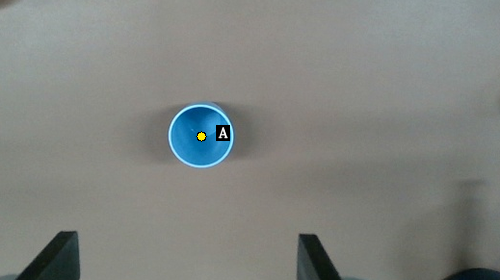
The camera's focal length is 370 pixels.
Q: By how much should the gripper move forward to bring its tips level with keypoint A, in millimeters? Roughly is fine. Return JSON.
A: {"result_mm": 389}
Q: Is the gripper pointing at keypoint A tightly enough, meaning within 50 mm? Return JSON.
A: {"result": true}
